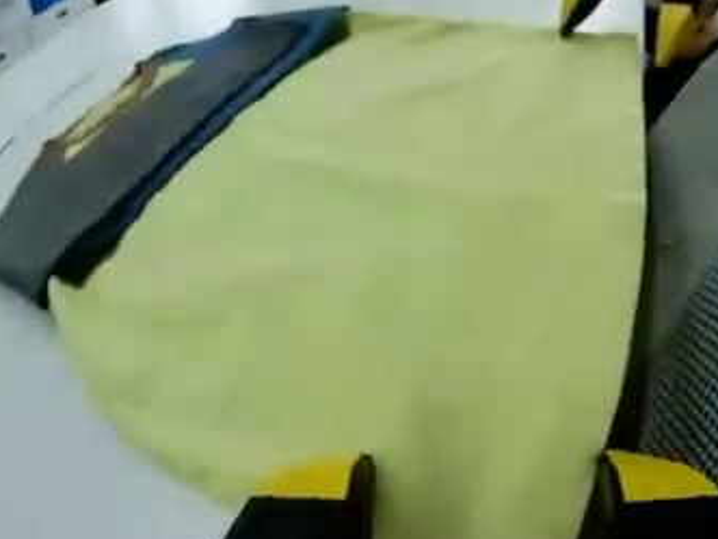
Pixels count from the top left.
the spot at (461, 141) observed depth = 22.5 centimetres.
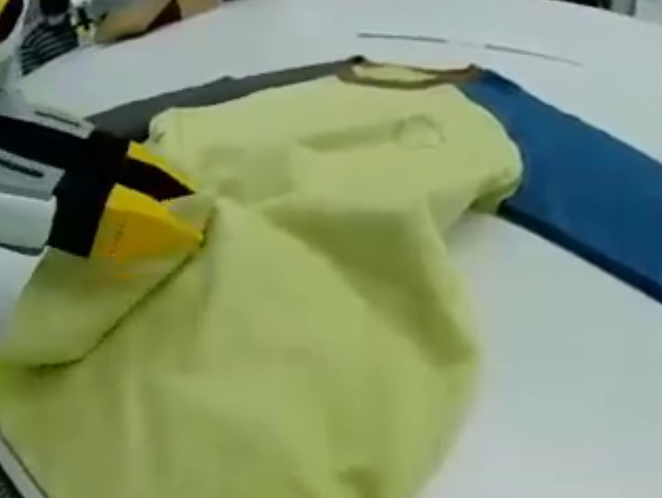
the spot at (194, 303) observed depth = 18.2 centimetres.
